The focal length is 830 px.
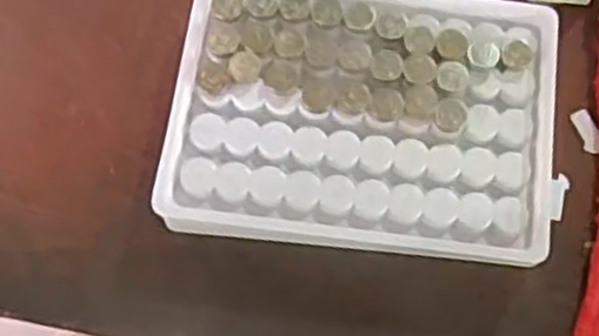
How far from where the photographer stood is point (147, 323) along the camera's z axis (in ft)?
0.932

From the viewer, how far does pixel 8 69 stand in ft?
1.057

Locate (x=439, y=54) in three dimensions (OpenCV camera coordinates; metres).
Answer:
(0.049, -0.040, 0.287)

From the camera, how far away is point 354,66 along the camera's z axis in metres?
0.287

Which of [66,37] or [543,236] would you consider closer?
[543,236]

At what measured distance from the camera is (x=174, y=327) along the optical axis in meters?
0.286

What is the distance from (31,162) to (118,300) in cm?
6.3

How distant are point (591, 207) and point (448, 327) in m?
0.067

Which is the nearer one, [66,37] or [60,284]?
[60,284]

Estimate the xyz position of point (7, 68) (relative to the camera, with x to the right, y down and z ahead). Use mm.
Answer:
(-110, -38, 322)

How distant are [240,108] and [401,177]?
2.39 inches

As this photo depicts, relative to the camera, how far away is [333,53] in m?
0.289

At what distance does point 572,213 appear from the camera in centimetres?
29.4

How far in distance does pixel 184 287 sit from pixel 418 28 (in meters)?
0.122

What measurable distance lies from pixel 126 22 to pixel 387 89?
4.24 inches

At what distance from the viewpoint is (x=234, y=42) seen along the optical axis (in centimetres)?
28.9

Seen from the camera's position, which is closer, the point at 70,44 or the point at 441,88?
the point at 441,88

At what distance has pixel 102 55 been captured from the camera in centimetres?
31.8

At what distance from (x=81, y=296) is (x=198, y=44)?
0.311 ft

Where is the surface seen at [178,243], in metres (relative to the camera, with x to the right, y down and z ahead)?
(-0.042, 0.026, 0.298)

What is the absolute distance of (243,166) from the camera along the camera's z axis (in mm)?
282
